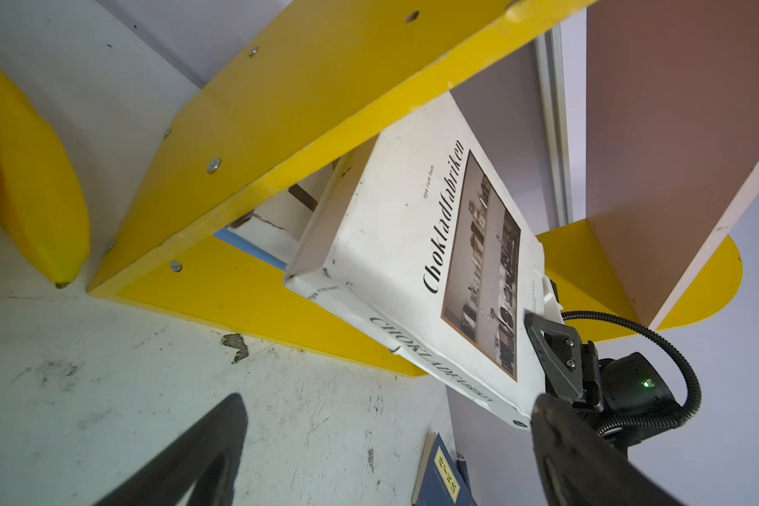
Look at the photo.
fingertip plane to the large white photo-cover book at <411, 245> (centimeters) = 7
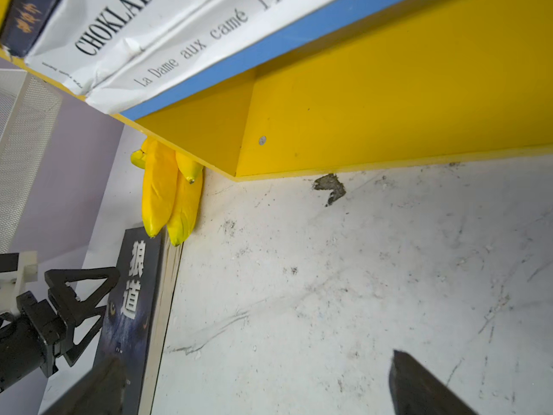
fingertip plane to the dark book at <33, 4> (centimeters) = 9
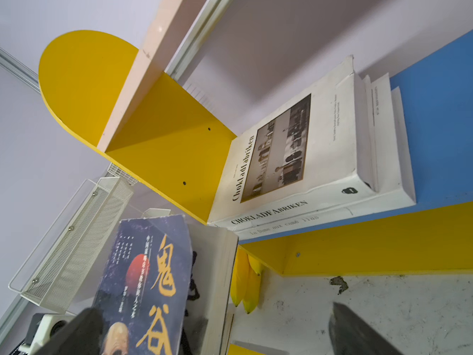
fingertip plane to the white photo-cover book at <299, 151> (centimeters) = 22
